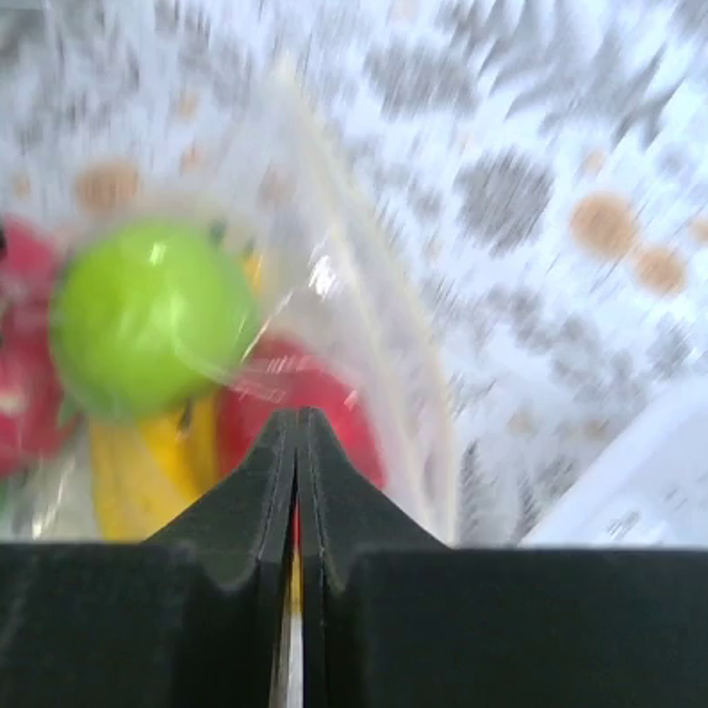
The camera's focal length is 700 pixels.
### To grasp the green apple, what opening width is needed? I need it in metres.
0.077 meters.

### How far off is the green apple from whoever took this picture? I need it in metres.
0.244 meters.

